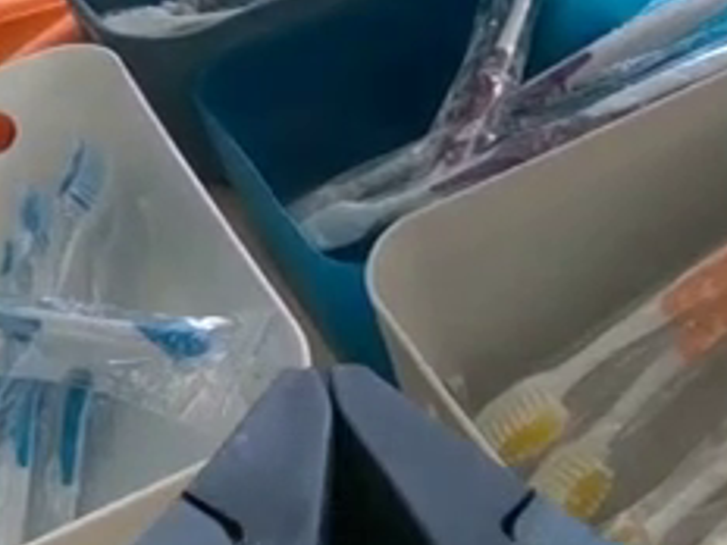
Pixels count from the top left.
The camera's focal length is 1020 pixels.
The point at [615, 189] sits 28 cm from the camera.
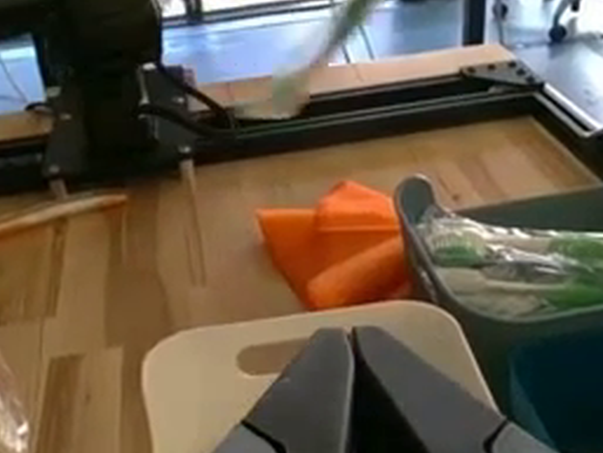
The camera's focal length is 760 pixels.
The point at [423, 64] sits 77 cm from the camera.
